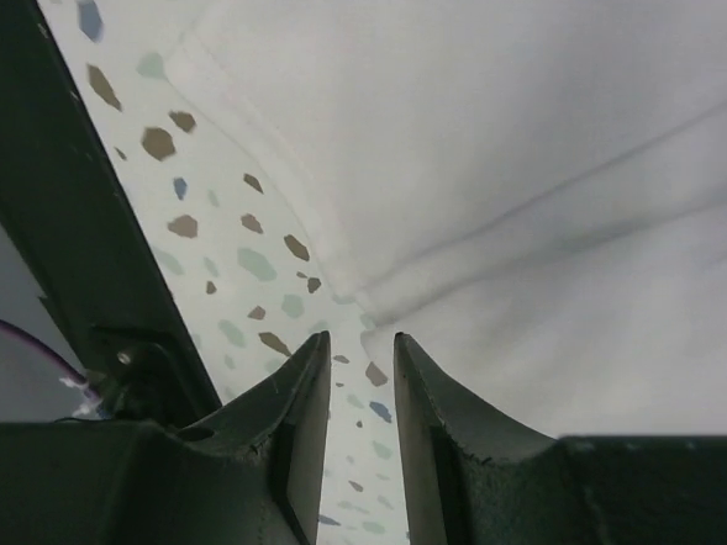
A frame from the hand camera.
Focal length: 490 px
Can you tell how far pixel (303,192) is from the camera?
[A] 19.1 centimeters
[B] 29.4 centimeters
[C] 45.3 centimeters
A
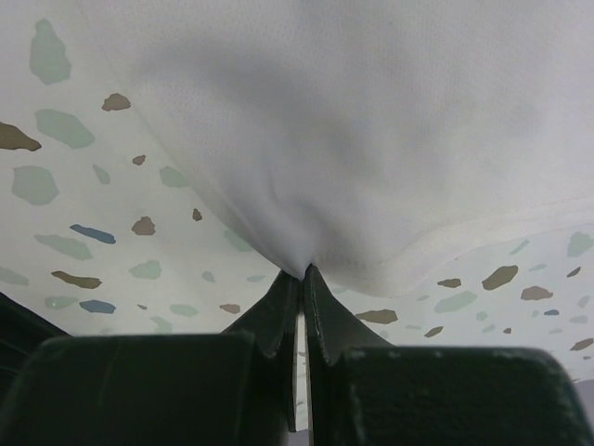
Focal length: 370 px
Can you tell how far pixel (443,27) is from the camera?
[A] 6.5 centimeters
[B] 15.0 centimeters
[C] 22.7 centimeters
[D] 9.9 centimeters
D
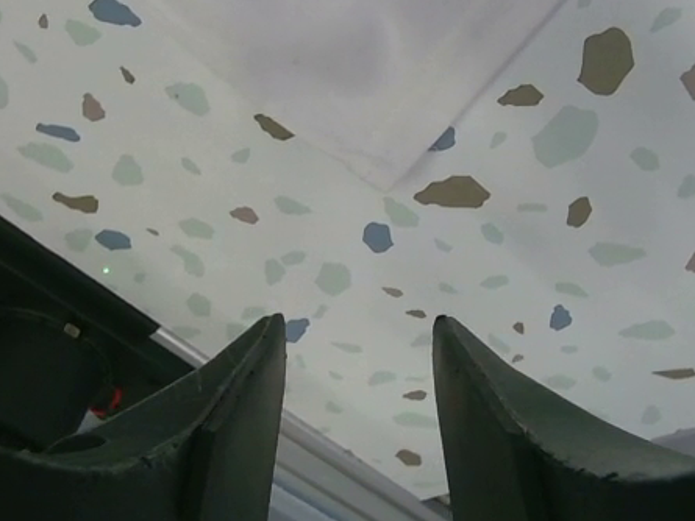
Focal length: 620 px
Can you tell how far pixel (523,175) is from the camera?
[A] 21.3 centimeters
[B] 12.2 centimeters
A
